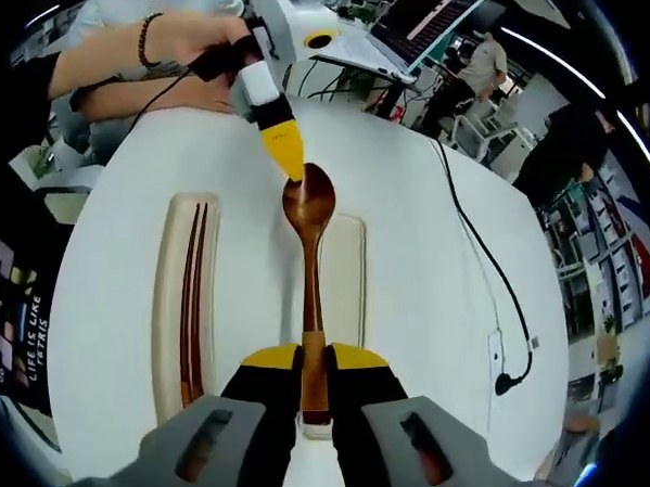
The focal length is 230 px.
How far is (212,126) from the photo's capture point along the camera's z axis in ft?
0.893

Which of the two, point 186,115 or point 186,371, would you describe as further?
point 186,115

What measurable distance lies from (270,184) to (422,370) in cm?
27.3

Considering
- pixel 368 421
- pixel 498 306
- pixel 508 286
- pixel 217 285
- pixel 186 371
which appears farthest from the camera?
pixel 498 306

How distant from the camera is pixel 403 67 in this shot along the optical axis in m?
0.299

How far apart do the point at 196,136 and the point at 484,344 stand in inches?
19.89

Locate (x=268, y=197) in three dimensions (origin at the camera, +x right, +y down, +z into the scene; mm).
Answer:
(-62, -50, 244)

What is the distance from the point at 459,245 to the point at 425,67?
1666mm

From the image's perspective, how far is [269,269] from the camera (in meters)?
0.208

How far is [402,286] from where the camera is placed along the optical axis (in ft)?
0.808

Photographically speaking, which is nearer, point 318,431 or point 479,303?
point 318,431

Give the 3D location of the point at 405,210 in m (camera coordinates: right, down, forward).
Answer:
(0.113, -0.045, 0.305)

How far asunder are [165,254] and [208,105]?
251mm

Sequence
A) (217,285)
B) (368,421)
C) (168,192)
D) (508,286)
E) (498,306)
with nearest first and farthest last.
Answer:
(368,421) → (217,285) → (168,192) → (508,286) → (498,306)

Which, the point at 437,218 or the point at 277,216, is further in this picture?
the point at 437,218

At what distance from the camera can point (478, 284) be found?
0.293 metres

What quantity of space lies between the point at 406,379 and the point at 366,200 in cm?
22.0

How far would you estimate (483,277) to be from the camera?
0.306 meters

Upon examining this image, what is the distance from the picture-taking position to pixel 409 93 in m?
1.440

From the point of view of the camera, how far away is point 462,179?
421mm

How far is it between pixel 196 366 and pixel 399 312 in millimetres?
205

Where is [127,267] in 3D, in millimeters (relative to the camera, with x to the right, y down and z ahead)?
(-190, 24, 158)

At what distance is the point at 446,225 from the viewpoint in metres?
0.326
